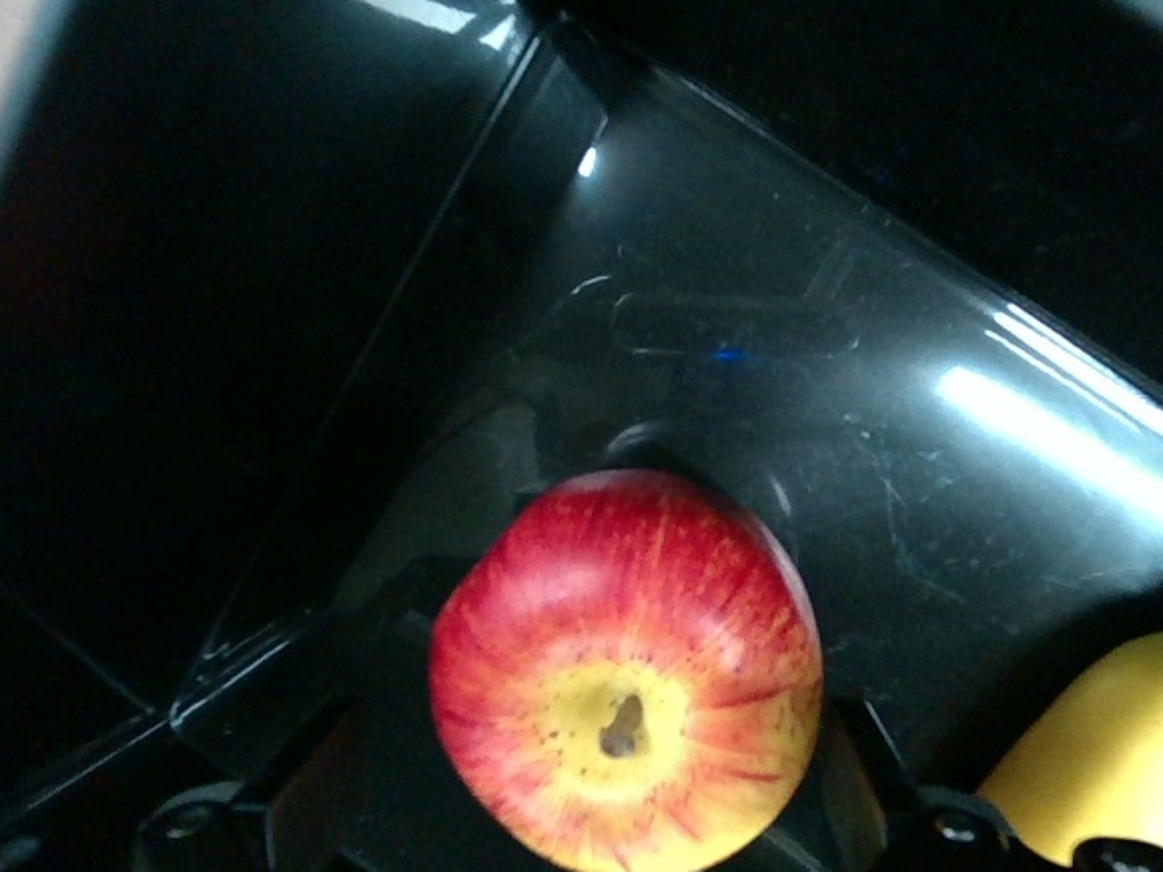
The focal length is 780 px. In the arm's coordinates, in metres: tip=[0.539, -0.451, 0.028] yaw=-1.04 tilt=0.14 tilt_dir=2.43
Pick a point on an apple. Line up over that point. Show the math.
Apple: at (628, 654)
Going straight down, the gripper lands at: (597, 745)
Gap right in the image ≈ 0.013 m
Gap up in the image ≈ 0.035 m
Image right, in the arm's axes = (cos(yaw), sin(yaw)) = (cos(-1.04), sin(-1.04)) = (0.506, -0.862)
Image up, in the arm's axes = (-sin(yaw), cos(yaw)) = (0.862, 0.506)
Move = gap right · image right + gap up · image up = 0.013 · (0.506, -0.862) + 0.035 · (0.862, 0.506) = (0.037, 0.007) m
Goal = tip + move = (0.539, -0.451) + (0.037, 0.007) = (0.576, -0.444) m
Distance to move = √(0.037² + 0.007²) = 0.038 m
Already lined up (within 0.02 m)? 0.038 ≥ 0.02, so no
